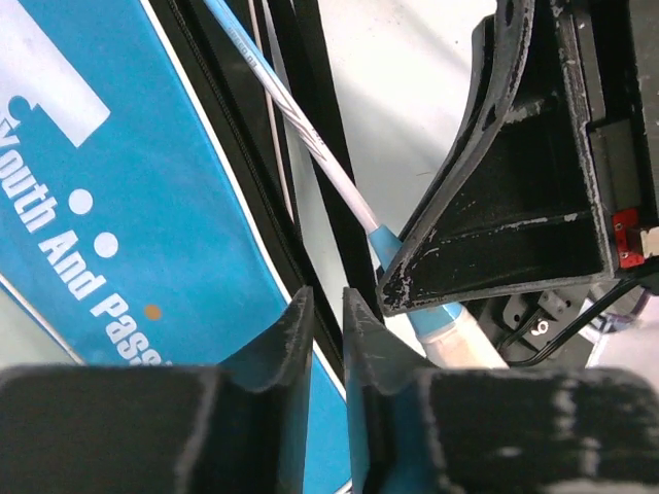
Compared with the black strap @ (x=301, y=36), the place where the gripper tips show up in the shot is lower.
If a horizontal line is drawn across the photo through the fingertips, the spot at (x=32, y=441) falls below it.
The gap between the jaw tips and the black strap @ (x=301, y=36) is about 211 millimeters.
